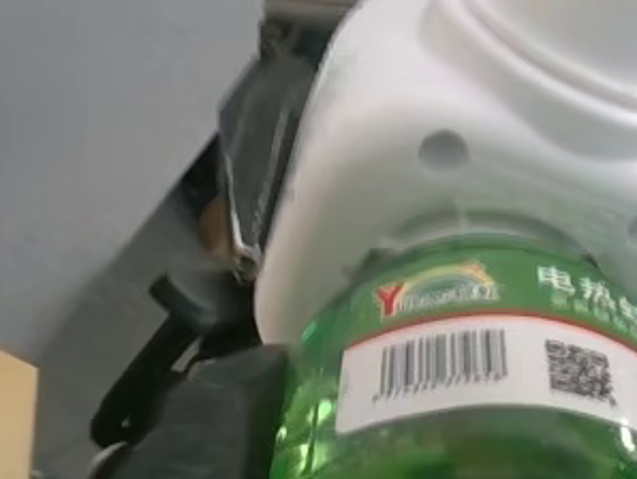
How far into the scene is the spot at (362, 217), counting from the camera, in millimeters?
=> Somewhere near 100 millimeters.
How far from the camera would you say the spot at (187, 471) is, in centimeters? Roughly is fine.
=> The depth is 8 centimeters.
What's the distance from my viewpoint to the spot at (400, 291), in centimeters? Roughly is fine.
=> 8 centimeters, roughly.
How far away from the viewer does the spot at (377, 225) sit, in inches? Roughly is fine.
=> The depth is 4 inches.
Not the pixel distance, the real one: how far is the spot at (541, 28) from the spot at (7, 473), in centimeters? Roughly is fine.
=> approx 40 centimeters
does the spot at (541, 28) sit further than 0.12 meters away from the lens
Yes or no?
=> No.
